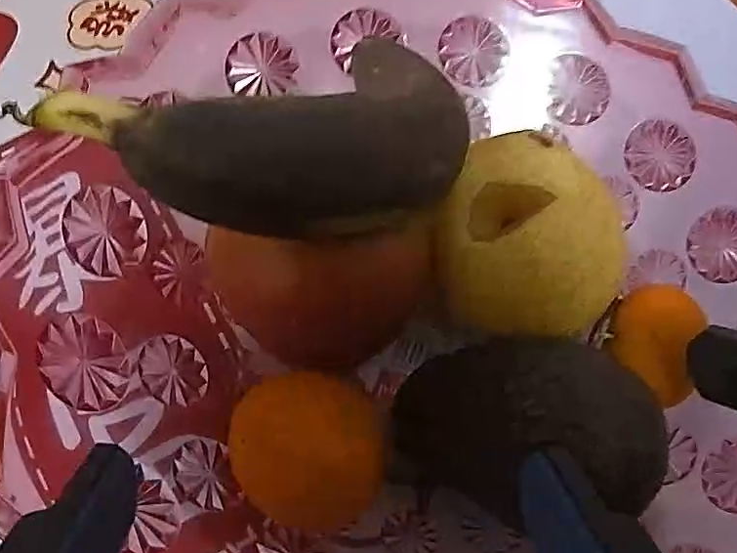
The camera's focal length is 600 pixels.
If the yellow pear were pushed to the right in the image, would it end up nearer the photo's centre?
A: no
B: yes
Answer:
A
Which way should the wrist shift in the image, left or right, to go from hovering above the mandarin at [307, 451] to hovering above the yellow pear?
A: right
B: left
Answer:
A
Which arrow key, right or left, moves a cursor on this image from the blackened banana toward the dark avocado?
A: left
B: right
Answer:
B
To bring the dark avocado toward the mandarin at [307, 451], should the gripper drag it leftward in the image?
A: no
B: yes
Answer:
B
In OpenGL-style texture coordinates with v = 0 at the bottom of the image, which has the smaller v, the yellow pear or the dark avocado?
A: the yellow pear
B: the dark avocado
Answer:
B
